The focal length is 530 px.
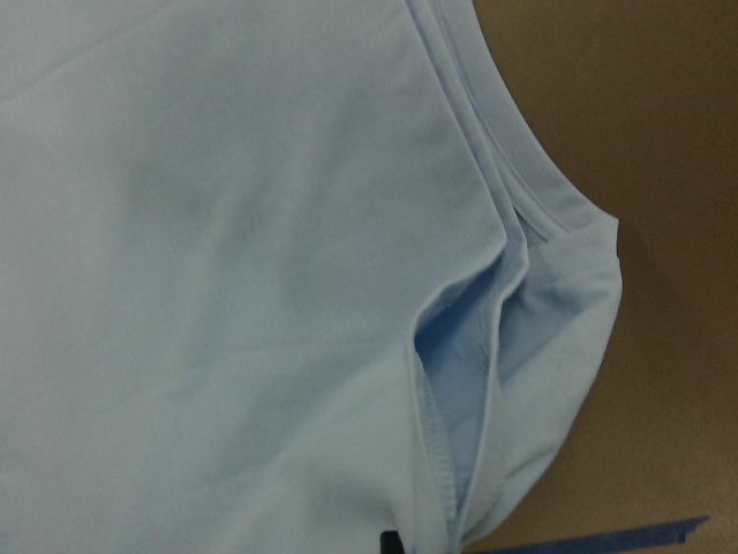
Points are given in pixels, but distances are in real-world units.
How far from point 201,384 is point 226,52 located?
0.163m

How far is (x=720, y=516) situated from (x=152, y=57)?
33.7cm

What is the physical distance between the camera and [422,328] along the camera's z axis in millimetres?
243

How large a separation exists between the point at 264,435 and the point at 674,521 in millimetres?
189

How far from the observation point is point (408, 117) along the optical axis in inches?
9.60

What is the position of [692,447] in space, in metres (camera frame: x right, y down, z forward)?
(0.139, 0.074, 0.230)

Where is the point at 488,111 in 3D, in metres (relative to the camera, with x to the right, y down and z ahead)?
(0.052, -0.073, 0.236)

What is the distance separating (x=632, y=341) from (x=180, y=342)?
0.214 meters

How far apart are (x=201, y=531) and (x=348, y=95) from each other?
0.221 m

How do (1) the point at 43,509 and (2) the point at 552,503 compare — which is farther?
(1) the point at 43,509

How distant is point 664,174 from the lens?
0.224m

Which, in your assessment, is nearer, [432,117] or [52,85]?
[432,117]

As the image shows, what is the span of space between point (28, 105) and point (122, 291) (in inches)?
4.33

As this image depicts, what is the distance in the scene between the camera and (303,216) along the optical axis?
0.842 feet

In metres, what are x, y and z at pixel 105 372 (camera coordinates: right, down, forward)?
(-0.139, 0.051, 0.281)

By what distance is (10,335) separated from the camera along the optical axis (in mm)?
292

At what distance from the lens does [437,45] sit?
0.774ft

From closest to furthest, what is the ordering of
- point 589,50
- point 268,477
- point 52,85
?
point 589,50 < point 268,477 < point 52,85

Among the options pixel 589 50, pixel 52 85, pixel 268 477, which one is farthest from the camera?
pixel 52 85

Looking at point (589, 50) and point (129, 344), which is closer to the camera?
point (589, 50)

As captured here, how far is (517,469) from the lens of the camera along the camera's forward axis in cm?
20.9

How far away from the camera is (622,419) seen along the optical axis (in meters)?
0.235

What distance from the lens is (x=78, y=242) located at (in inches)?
11.00
